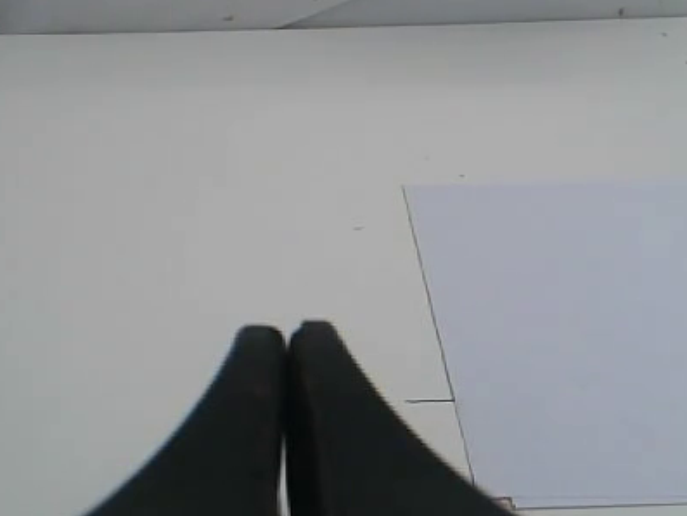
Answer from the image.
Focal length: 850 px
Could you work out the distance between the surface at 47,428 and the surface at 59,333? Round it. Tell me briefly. About 6 centimetres apart.
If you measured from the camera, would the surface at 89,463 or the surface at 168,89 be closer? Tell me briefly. Looks like the surface at 89,463.
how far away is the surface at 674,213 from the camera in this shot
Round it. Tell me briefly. Approximately 48 centimetres.
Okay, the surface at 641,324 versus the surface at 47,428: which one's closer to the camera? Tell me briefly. The surface at 47,428, I think.
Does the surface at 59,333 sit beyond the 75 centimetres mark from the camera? no
